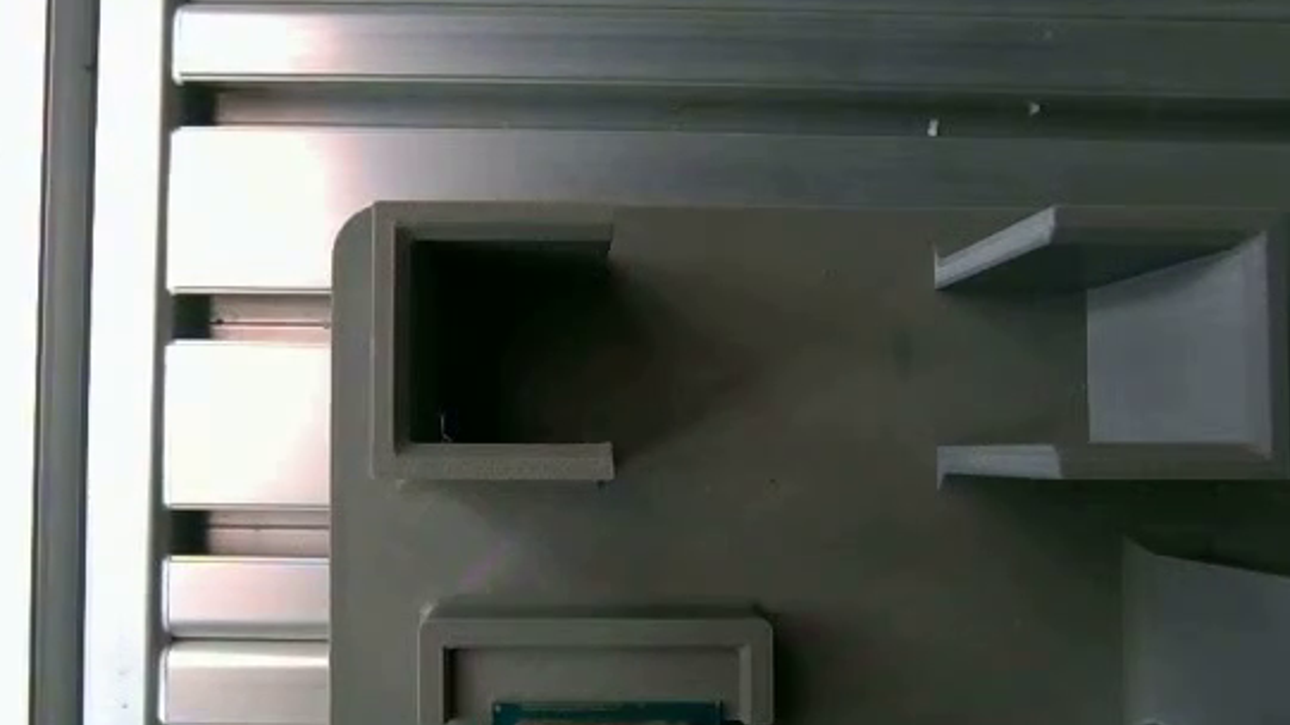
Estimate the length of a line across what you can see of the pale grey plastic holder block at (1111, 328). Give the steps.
Physical size: about 3.7 cm
Edges: (1111, 210), (1113, 477)
Size in the image = sqrt((1113 - 1111)^2 + (477 - 210)^2) = 267 px
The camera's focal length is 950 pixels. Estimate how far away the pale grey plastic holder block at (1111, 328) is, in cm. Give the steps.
Depth = focal length * physical size / size in the image = 950 * 3.7 / 267 = 13.2 cm
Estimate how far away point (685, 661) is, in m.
0.16
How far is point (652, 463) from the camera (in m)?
0.17
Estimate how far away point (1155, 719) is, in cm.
16.2
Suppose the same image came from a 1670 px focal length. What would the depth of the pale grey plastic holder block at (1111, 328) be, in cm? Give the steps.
Depth = focal length * physical size / size in the image = 1670 * 3.7 / 267 = 23.1 cm
